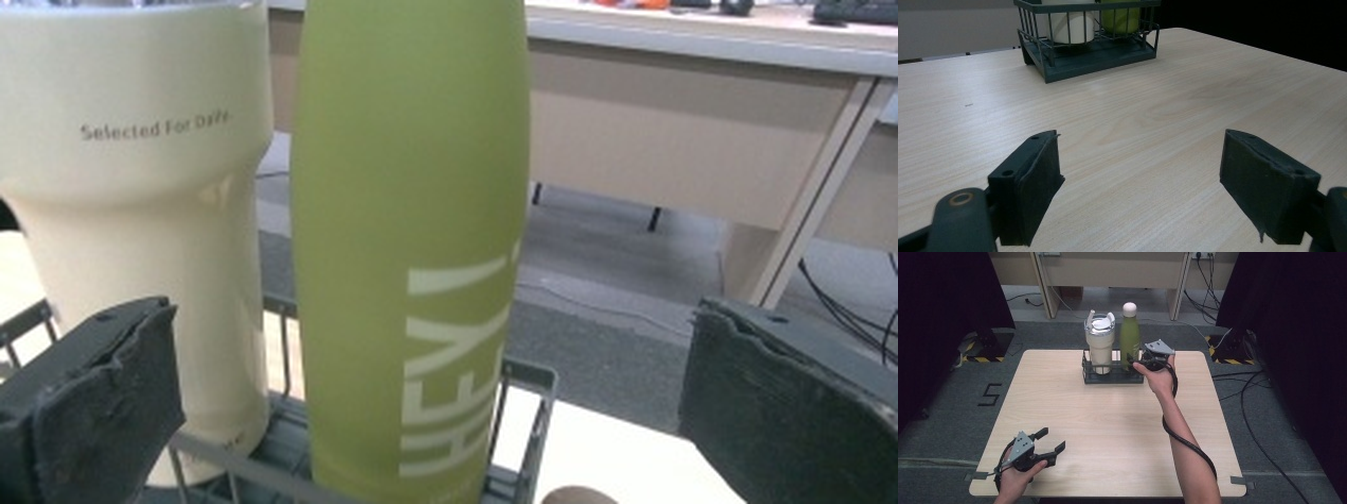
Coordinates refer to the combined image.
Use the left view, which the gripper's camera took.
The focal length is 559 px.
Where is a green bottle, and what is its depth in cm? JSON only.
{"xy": [410, 254], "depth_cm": 14.0}
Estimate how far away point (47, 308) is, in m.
0.26
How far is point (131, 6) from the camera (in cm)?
13.7
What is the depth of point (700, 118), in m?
1.23
